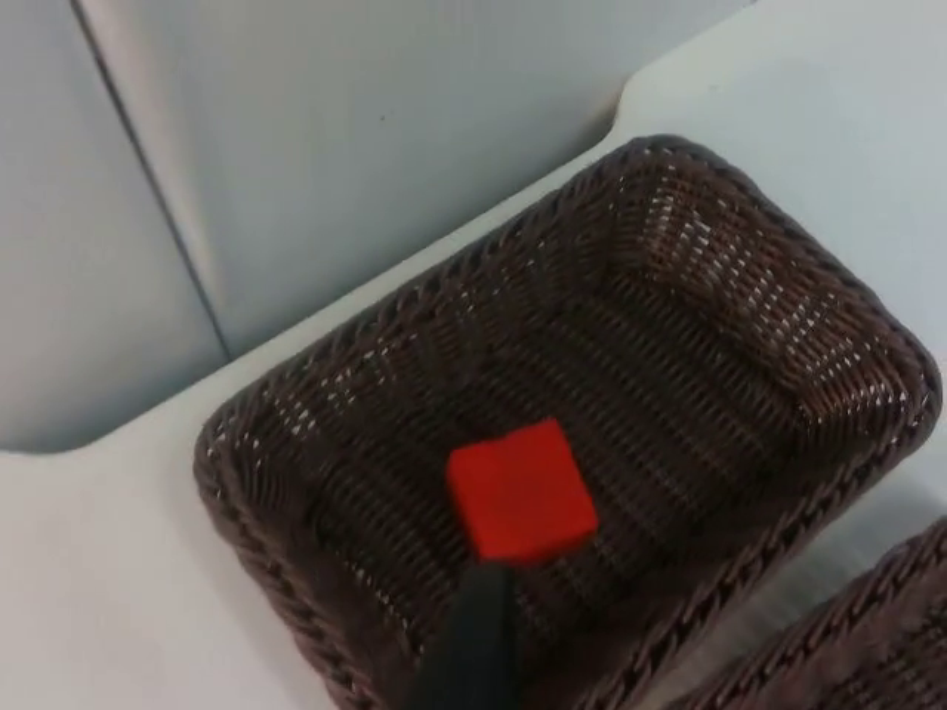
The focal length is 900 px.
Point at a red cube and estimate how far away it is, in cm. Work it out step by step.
Location: (521, 494)
Opposite edges: (500, 438), (544, 559)
Span in the image = sqrt((544 - 500)^2 + (559 - 438)^2) = 129 px
Real span ≈ 5.2 cm
Depth = focal length * real span / span in the image = 900 * 5.2 / 129 = 36.3 cm
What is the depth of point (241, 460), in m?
0.37
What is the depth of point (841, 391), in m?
0.43
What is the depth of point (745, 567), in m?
0.36
